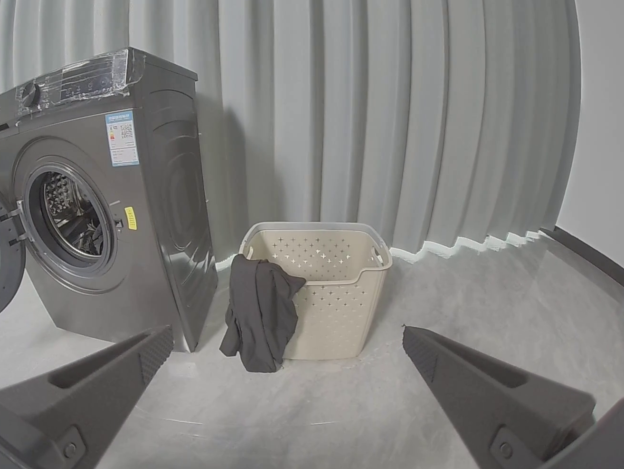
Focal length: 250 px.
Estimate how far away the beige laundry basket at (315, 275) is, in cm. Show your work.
Real size ≈ 42.7 cm
Edge pixels: (315, 222), (315, 359)
Size in pixels = 359 - 222 = 137 px
Depth = focal length × real size / size in pixels = 250 × 42.7 / 137 = 77.9 cm
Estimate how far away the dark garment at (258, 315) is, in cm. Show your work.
Real size ≈ 17.6 cm
Edge pixels: (227, 309), (296, 324)
Size in pixels = √((296 - 227)² + (324 - 309)²) = 71 px
Depth = focal length × real size / size in pixels = 250 × 17.6 / 71 = 62.0 cm
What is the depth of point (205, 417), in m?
0.505
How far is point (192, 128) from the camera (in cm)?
76.4
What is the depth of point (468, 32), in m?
0.818
